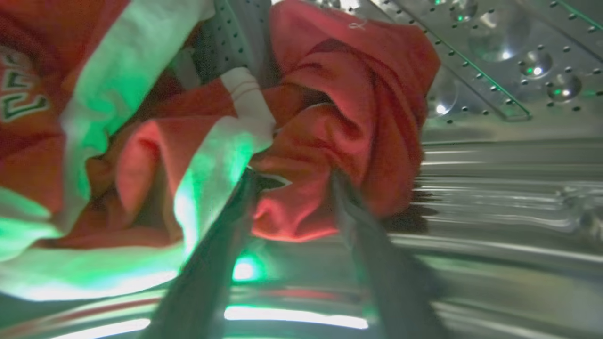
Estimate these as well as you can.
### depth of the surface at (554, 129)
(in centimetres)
19.0 cm from the camera.

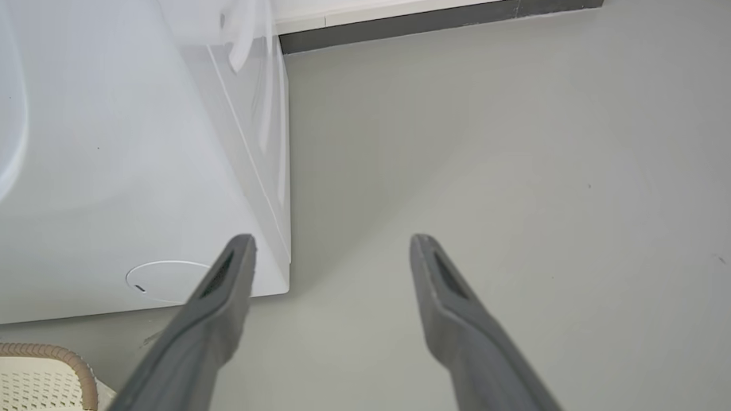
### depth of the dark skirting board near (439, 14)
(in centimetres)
83.9 cm from the camera.

